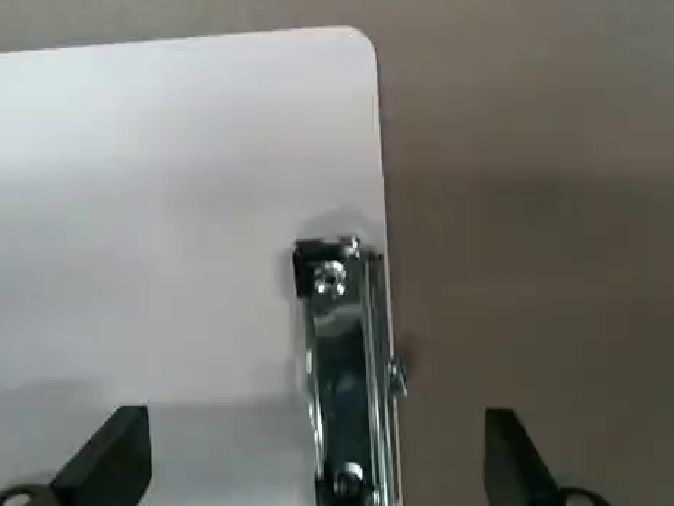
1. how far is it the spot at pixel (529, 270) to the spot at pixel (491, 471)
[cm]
7.3 cm
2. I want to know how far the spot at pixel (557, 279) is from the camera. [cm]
18.2 cm
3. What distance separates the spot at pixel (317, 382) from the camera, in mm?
182 mm
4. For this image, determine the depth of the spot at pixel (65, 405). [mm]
194 mm
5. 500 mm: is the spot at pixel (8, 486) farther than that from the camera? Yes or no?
no
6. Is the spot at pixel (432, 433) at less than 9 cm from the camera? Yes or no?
no
